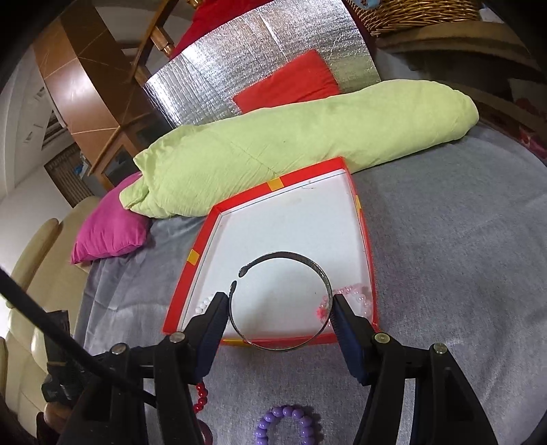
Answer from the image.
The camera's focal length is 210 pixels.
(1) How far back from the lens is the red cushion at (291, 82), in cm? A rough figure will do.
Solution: 63 cm.
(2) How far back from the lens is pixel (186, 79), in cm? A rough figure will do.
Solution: 67 cm.
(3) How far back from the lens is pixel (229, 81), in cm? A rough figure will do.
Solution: 69 cm.
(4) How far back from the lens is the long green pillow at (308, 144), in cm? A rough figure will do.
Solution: 31 cm.
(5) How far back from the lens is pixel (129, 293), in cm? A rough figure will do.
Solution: 43 cm.
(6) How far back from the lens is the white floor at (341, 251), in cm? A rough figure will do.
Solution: 22 cm.
